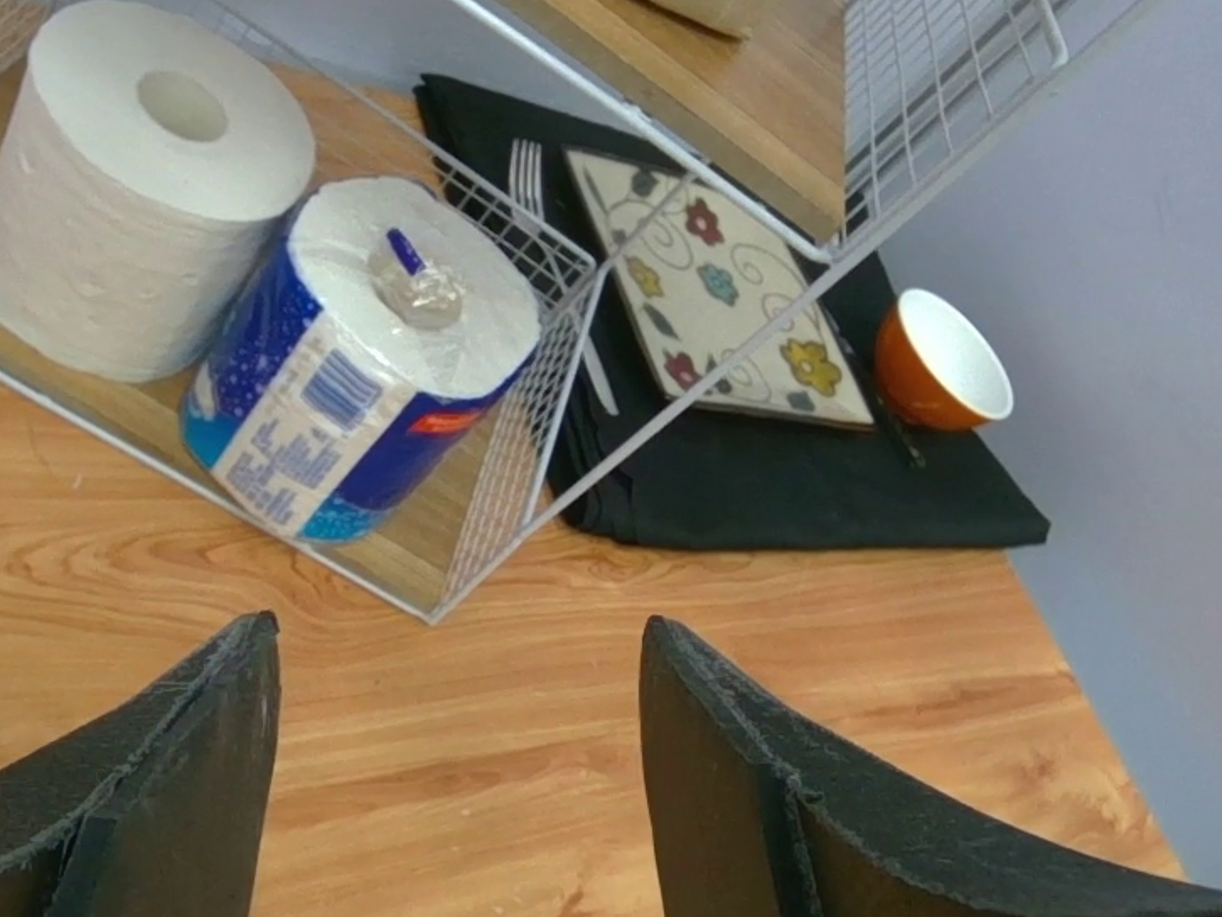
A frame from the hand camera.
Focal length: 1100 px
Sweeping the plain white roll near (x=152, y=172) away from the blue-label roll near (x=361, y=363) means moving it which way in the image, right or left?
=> Left
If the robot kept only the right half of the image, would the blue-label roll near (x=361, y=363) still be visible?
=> No
